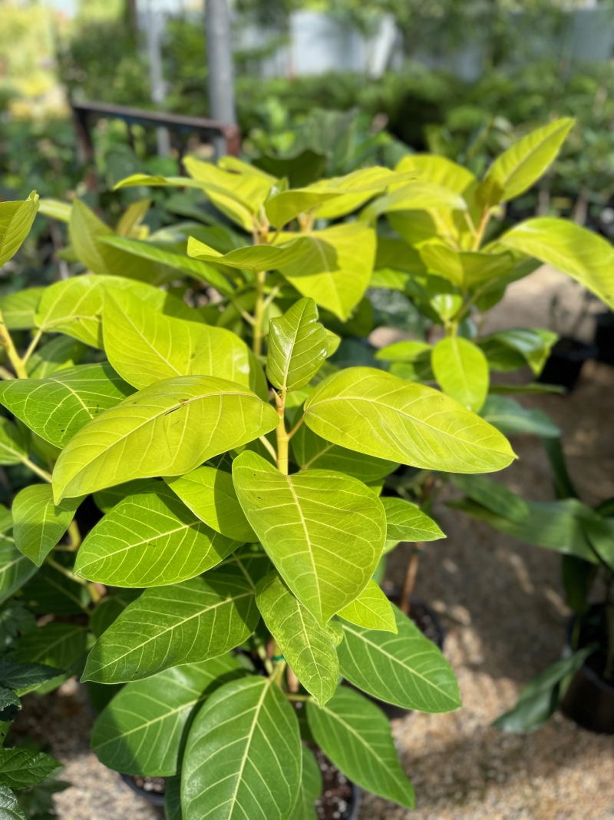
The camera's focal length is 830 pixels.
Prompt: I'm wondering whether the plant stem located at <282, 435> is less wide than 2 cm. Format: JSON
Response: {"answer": true}

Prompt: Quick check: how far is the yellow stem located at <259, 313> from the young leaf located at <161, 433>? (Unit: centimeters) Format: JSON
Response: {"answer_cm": 28.5}

